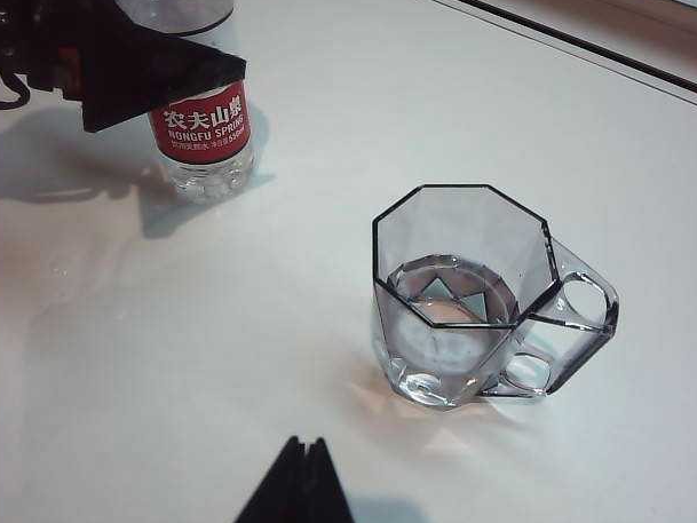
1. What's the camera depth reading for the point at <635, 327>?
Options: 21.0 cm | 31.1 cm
31.1 cm
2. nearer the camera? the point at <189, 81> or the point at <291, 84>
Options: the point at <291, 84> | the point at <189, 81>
the point at <189, 81>
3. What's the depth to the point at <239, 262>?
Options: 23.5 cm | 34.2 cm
34.2 cm
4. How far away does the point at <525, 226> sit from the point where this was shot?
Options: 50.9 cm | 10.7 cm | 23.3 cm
23.3 cm
